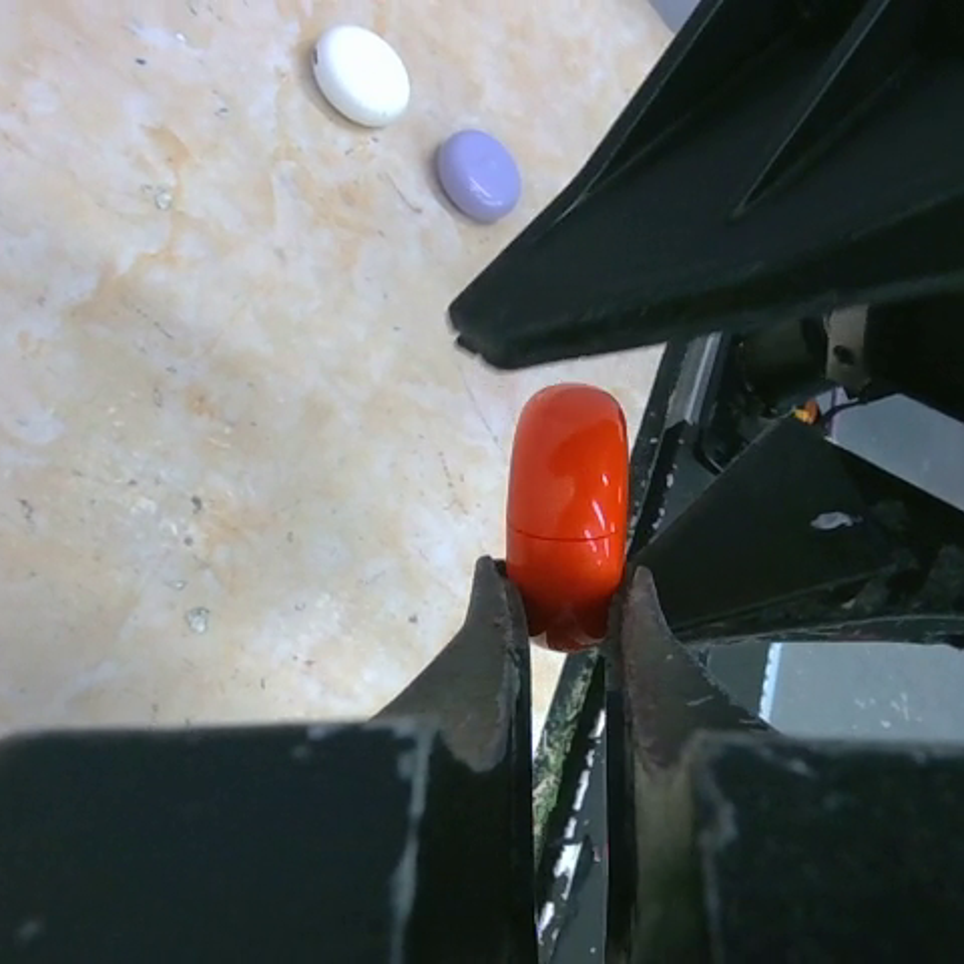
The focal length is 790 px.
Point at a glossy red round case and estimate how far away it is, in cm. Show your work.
Position in the image: (567, 503)
Edge pixels: (567, 384), (567, 651)
Apparent size = 651 - 384 = 267 px
Actual size ≈ 4.5 cm
Distance = focal length * actual size / apparent size = 790 * 4.5 / 267 = 13.3 cm
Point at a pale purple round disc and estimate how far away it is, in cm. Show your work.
Position in the image: (478, 175)
Edge pixels: (452, 135), (505, 215)
Apparent size = sqrt((505 - 452)^2 + (215 - 135)^2) = 96 px
Actual size ≈ 4.9 cm
Distance = focal length * actual size / apparent size = 790 * 4.9 / 96 = 40.3 cm
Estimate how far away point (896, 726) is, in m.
0.581
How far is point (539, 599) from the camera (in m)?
0.127
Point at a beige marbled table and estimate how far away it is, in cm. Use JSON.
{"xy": [101, 402], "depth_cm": 28.1}
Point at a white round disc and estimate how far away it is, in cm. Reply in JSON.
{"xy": [362, 75], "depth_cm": 37.9}
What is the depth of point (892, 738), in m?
0.034
